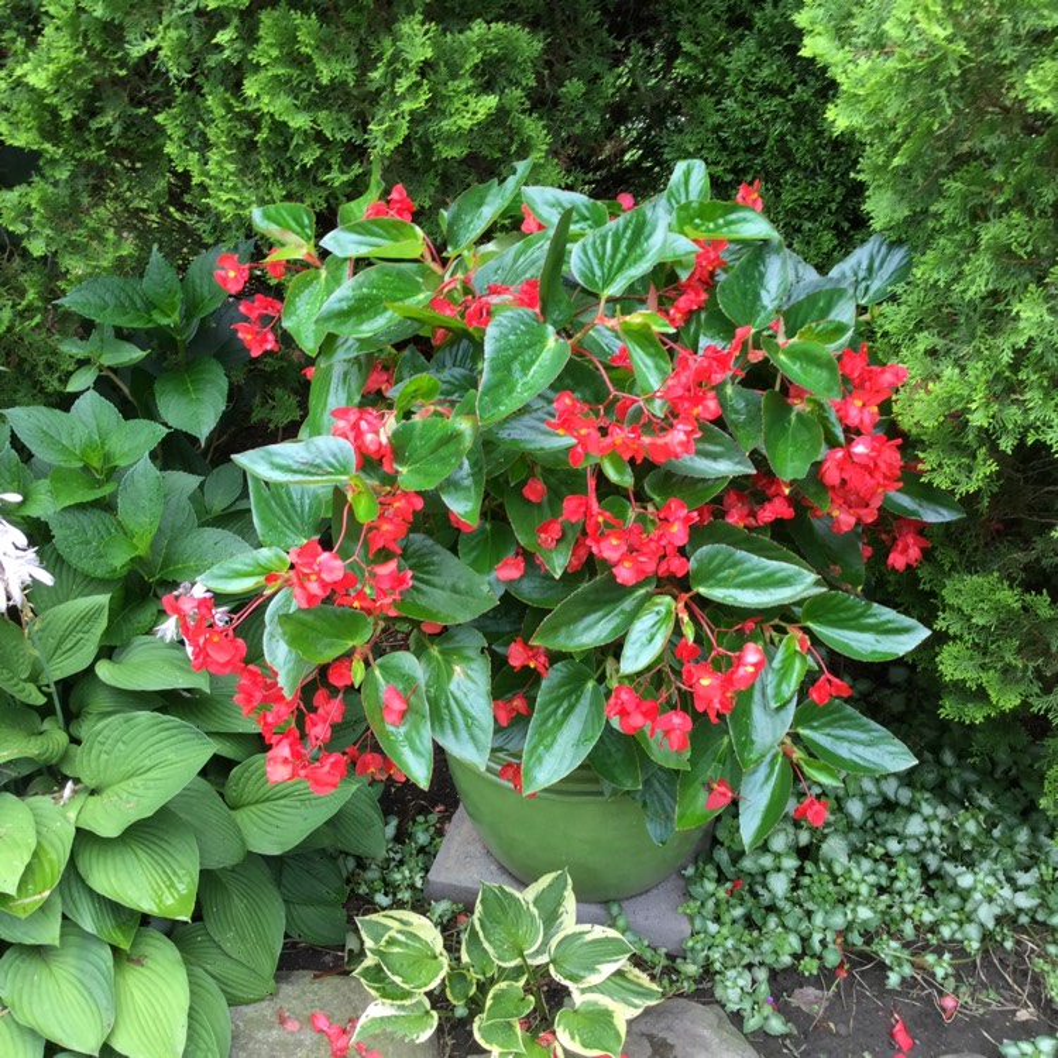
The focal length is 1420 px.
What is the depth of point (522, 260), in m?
1.423
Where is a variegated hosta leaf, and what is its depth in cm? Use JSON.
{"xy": [552, 910], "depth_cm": 165.9}
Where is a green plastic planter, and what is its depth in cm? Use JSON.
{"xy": [570, 832], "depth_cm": 168.2}
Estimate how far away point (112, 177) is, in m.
1.963
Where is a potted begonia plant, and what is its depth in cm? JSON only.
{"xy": [570, 511], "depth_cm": 133.8}
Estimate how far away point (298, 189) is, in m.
1.824
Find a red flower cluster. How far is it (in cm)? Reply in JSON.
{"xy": [865, 390], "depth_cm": 141.0}
